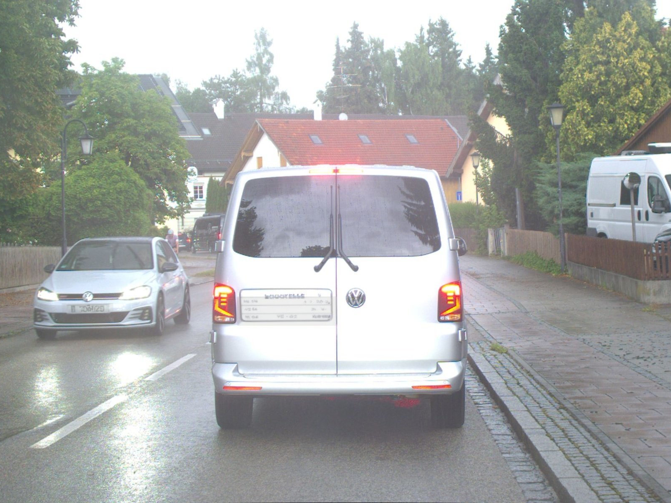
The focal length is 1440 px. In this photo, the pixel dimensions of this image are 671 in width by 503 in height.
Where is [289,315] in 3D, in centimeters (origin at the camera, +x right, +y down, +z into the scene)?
(-32, 44, 992)

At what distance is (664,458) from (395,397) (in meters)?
1.98

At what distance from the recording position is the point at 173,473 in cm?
936

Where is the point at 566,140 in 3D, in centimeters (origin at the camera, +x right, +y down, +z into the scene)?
(642, -306, 3982)

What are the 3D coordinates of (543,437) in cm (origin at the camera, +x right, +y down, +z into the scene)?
(142, 126, 980)

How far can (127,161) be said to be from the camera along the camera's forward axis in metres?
56.6

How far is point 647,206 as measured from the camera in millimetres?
25412

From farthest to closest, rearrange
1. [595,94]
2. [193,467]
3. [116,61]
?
[116,61] → [595,94] → [193,467]

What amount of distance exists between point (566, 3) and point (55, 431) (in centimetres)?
3272

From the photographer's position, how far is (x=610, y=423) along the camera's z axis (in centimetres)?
1013

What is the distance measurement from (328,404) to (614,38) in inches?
1186

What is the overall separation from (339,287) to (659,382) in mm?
4131

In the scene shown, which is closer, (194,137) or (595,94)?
(595,94)

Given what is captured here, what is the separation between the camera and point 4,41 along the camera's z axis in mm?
27475

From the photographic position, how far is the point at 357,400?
32.1 feet

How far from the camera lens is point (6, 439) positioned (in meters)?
10.5

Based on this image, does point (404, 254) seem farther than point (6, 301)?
No

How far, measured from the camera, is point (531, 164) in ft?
141

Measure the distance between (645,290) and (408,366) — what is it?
16239mm

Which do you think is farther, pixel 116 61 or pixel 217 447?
pixel 116 61

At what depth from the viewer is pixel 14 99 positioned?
30.0 m

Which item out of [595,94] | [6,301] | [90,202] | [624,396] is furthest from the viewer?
[90,202]

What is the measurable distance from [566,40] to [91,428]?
106 feet
